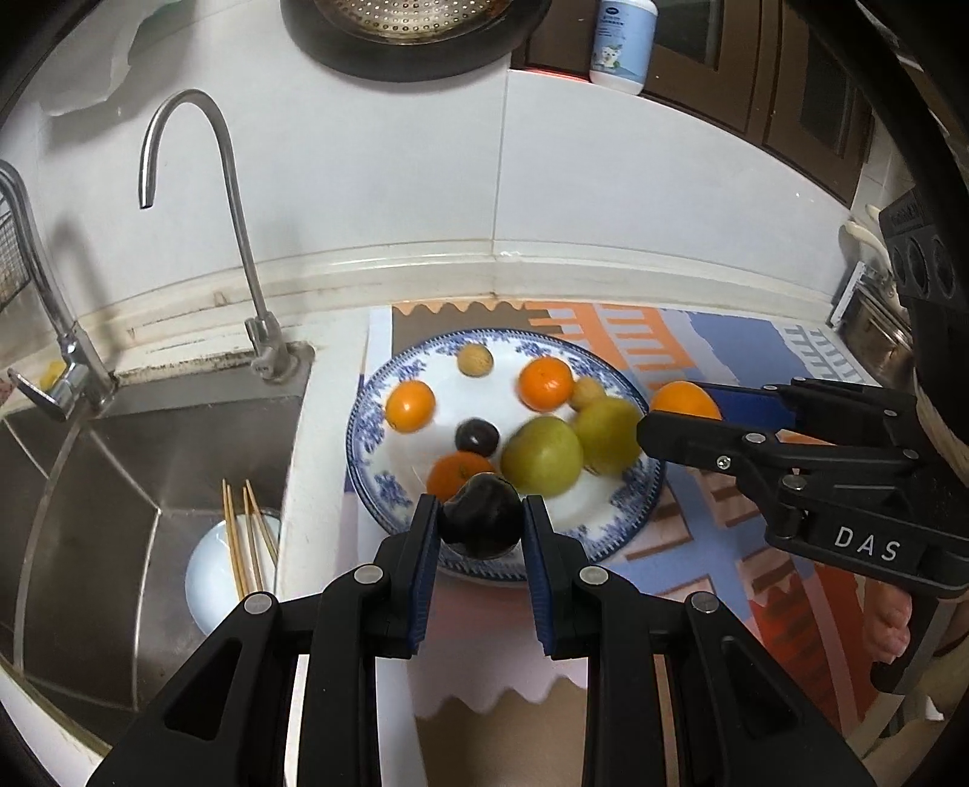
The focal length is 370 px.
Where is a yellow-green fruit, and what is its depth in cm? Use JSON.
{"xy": [604, 427], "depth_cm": 21.2}
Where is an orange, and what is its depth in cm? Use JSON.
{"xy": [546, 384], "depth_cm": 25.3}
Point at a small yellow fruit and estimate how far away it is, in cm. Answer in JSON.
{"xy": [476, 362], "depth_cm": 28.1}
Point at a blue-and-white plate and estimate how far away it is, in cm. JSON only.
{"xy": [604, 512], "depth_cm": 20.9}
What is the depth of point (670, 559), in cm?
19.6
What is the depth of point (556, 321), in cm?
35.9
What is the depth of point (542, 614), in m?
0.07
